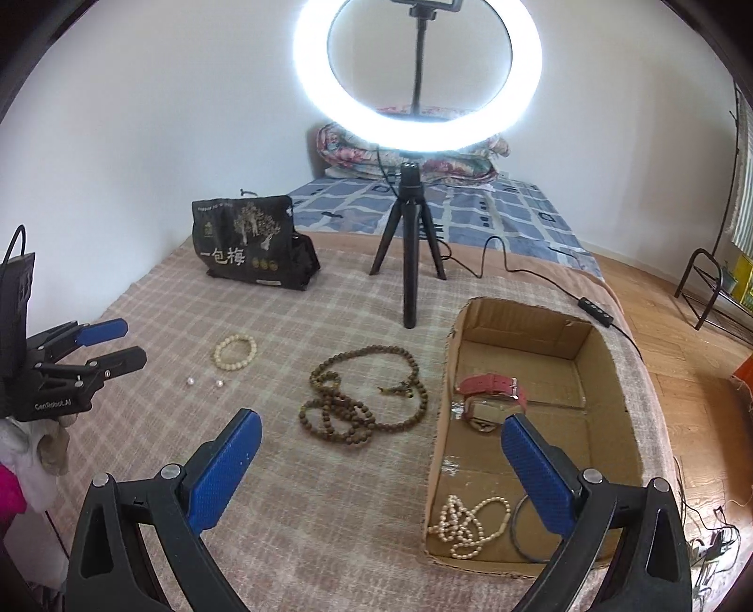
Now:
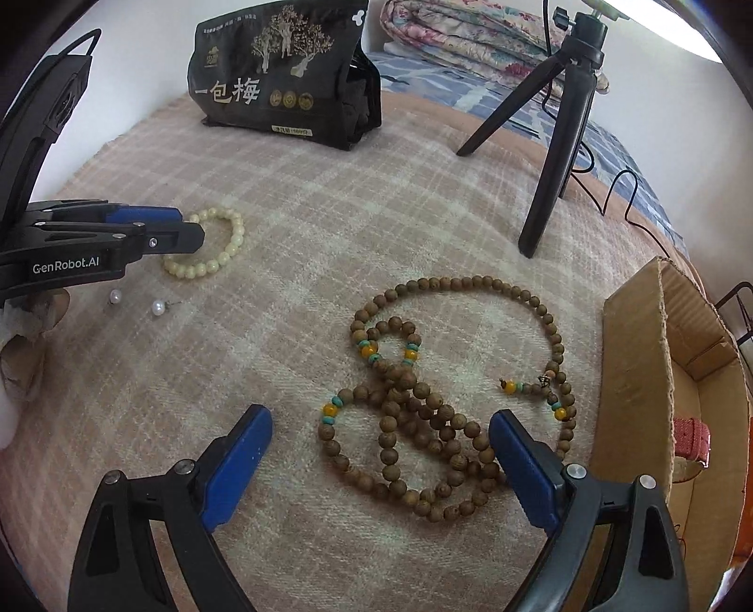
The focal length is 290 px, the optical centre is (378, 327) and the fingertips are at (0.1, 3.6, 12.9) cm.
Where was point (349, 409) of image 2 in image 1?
[311, 408]
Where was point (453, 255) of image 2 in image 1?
[358, 339]
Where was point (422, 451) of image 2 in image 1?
[343, 419]
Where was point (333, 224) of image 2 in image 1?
[299, 336]
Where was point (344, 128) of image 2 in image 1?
[297, 277]
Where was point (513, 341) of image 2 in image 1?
[388, 371]
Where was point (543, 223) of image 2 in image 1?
[411, 306]
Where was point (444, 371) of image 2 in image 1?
[353, 389]
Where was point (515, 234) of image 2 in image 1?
[400, 317]
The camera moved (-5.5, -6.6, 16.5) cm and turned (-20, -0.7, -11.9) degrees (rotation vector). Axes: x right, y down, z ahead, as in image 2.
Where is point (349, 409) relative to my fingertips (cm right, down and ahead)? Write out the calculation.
Same point in image 1: (311, 408)
Lens distortion: small
With the camera's turn undone = (311, 408) rotated by (20, 0.7, 11.9) degrees = (312, 291)
Shift in y = 291 − 409 = -118 px
Pixels from centre = 291 − 327 = -36 px
Depth = (focal length × move down − pixels from centre × move ahead) ÷ shift = (290 × (-6.6) − (-36) × 16.5) ÷ (-118) = (-1914 − (-594)) ÷ (-118) = -1320 ÷ (-118) = 11.2 cm
Right of the camera ≈ -1.2 cm
Down from the camera ≈ 3.3 cm
From the fingertips = (right, down, depth) − fingertips = (-1.2, 3.3, 11.2) − (0.1, 3.6, 12.9) = (-1.3, -0.3, -1.7) cm
Between the fingers? yes
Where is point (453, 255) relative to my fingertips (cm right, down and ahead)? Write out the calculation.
Same point in image 1: (358, 339)
Lens distortion: small
With the camera's turn undone = (358, 339) rotated by (20, 0.7, 11.9) degrees = (369, 231)
Shift in x = 369 − 453 = -84 px
Pixels from centre = 369 − 378 = -9 px
Depth = (focal length × move right − pixels from centre × move ahead) ÷ shift = (290 × (-5.5) − (-9) × 16.5) ÷ (-84) = (-1595 − (-148.5)) ÷ (-84) = -1446.5 ÷ (-84) = 17.2 cm
Right of the camera ≈ 4.7 cm
Down from the camera ≈ -4.5 cm
From the fingertips = (right, down, depth) − fingertips = (4.7, -4.5, 17.2) − (0.1, 3.6, 12.9) = (4.6, -8.1, 4.3) cm
Between the fingers? no
